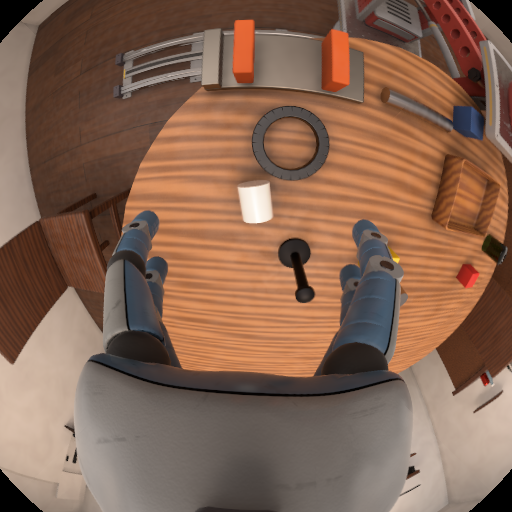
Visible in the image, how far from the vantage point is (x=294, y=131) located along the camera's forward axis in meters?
0.237

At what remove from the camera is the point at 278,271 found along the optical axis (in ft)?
1.195

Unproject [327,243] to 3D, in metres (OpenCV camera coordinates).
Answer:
(0.123, -0.022, 0.331)

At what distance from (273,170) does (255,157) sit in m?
0.030

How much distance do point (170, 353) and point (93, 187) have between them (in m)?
1.459

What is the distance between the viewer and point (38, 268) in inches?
22.79

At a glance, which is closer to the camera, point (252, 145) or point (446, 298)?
point (252, 145)

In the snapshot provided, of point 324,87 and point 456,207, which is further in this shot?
point 456,207

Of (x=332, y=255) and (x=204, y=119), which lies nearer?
(x=204, y=119)

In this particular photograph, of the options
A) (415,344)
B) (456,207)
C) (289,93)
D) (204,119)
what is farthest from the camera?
(415,344)

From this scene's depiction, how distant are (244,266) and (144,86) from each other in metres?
1.088

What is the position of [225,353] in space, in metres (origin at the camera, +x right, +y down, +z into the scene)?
(-0.088, 0.280, 0.526)

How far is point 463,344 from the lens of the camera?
3.256ft

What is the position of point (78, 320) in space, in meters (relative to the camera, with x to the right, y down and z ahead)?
(-1.931, 0.702, 1.498)

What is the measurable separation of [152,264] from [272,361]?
21.05 inches

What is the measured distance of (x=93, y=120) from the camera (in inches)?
28.90

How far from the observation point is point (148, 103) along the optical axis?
2.419ft

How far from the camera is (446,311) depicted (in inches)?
17.90

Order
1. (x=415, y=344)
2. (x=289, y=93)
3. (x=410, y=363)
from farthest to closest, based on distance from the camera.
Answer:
(x=410, y=363) > (x=415, y=344) > (x=289, y=93)

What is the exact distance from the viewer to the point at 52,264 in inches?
26.81

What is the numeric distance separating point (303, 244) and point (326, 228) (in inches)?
1.87

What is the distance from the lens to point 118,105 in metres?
0.715

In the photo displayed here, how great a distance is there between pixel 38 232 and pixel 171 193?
999 millimetres
